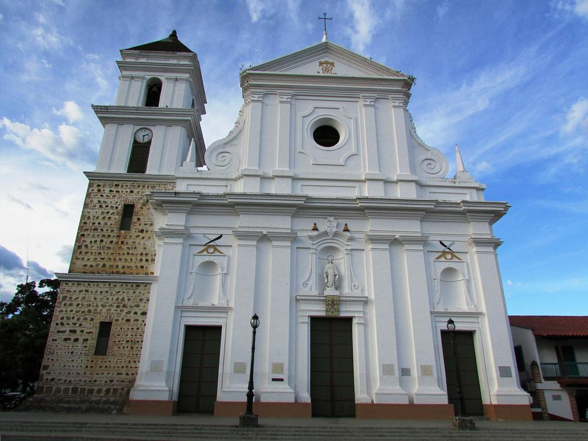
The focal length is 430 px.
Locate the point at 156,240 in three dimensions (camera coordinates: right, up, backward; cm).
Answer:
(-492, -71, -1544)

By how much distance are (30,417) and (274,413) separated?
21.5ft

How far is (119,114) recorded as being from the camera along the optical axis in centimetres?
1766

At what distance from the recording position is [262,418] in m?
12.5

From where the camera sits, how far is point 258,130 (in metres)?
16.9

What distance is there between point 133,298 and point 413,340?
935cm

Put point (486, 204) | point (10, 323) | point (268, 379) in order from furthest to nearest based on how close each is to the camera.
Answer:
point (10, 323) → point (486, 204) → point (268, 379)

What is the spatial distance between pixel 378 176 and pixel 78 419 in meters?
12.2

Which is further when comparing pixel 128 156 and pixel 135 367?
pixel 128 156

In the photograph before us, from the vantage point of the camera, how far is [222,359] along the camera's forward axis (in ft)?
45.0

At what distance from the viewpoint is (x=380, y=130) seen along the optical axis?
57.0 feet

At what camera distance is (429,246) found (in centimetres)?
1553

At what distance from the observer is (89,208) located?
52.4 feet

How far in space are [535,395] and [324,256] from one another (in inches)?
428

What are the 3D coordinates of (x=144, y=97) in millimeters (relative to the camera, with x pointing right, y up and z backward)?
(-6394, 5240, -18453)

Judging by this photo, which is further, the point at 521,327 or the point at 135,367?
the point at 521,327

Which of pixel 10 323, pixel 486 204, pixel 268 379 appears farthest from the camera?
pixel 10 323

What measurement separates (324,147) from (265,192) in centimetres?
316

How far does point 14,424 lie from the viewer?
10.3 meters

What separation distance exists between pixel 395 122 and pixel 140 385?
43.6 ft

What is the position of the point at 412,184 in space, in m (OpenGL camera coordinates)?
(4.47, 1.35, -16.27)

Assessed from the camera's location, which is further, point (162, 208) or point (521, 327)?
point (521, 327)

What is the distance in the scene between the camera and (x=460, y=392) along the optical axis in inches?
439
